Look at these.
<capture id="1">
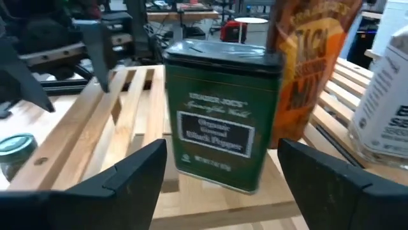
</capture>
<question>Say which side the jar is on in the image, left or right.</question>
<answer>left</answer>
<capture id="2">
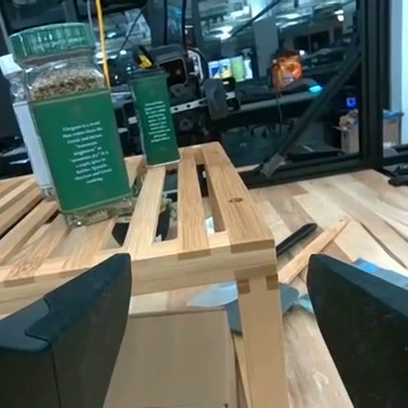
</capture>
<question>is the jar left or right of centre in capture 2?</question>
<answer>left</answer>
